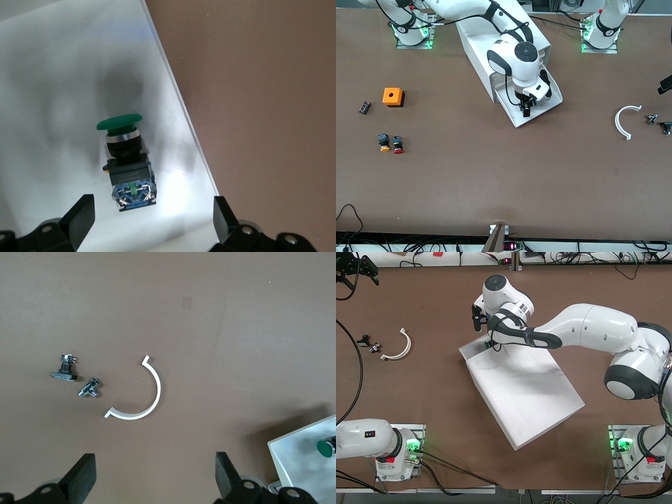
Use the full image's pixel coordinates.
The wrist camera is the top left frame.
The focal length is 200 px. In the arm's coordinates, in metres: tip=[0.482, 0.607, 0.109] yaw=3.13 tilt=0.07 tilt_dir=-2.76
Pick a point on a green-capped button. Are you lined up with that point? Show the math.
Green-capped button: pixel (124, 161)
Where the gripper would land: (155, 174)
Error right in the picture ≈ -0.031 m
Error up in the picture ≈ 0.022 m
Picture right, in the arm's axes = (cos(yaw), sin(yaw)) = (cos(3.13), sin(3.13)) = (-1.000, 0.012)
Picture up, in the arm's axes = (-sin(yaw), cos(yaw)) = (-0.012, -1.000)
Move = error right · picture right + error up · picture up = -0.031 · (-1.000, 0.012) + 0.022 · (-0.012, -1.000) = (0.031, -0.022) m
New position = tip + move = (0.482, 0.607) + (0.031, -0.022) = (0.513, 0.585) m
Distance to move = √(0.031² + (-0.022)²) = 0.038 m
Lined up (within 0.02 m)? 0.038 ≥ 0.02, so no
